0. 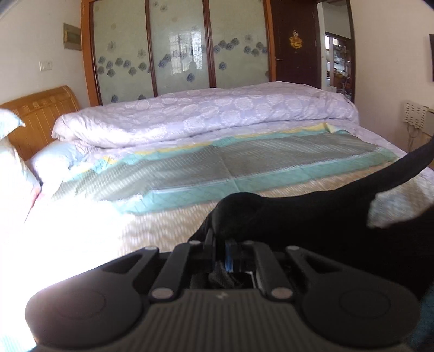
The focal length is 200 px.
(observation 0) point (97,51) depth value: 1447 millimetres
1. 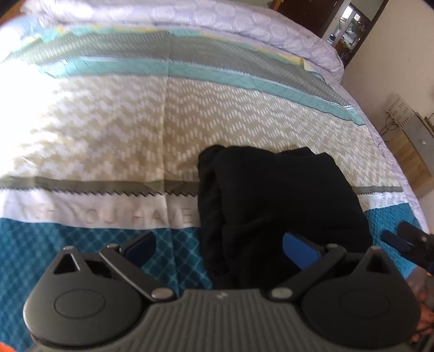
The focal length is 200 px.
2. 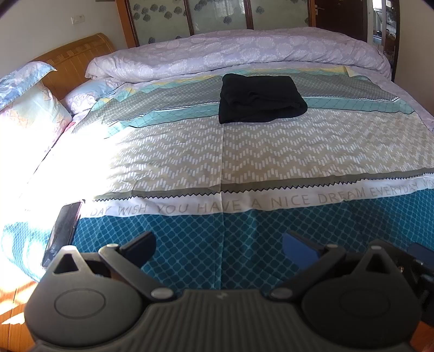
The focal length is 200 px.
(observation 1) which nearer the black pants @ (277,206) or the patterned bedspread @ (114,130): The black pants
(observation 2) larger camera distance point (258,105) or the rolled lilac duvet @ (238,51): The rolled lilac duvet @ (238,51)
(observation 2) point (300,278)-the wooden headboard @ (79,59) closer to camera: Point (300,278)
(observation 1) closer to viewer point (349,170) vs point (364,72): Point (349,170)
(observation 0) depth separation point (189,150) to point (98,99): 995 millimetres
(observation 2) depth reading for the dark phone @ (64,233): 280 millimetres
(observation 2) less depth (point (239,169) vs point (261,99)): Point (239,169)
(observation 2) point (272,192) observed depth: 296 millimetres
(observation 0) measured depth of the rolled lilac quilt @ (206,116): 931 millimetres
